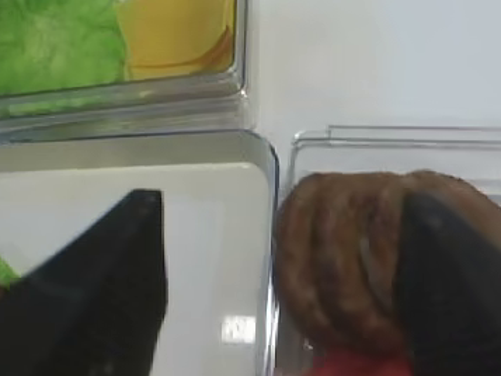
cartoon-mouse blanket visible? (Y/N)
N

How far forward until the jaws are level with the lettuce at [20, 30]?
36 centimetres

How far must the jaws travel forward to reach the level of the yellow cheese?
34 centimetres

